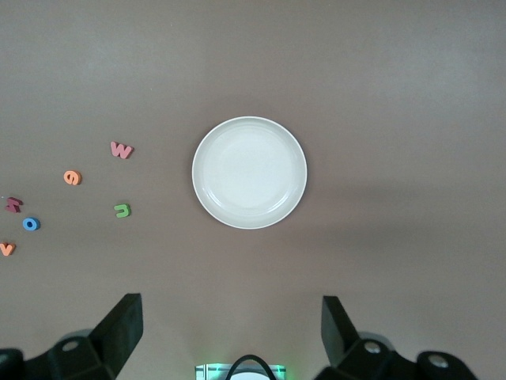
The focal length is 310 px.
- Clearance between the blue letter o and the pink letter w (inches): 7.7
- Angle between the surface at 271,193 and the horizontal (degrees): 3
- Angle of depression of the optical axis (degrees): 76
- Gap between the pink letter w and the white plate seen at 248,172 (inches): 4.3
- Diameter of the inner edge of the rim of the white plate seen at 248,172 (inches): 7.3
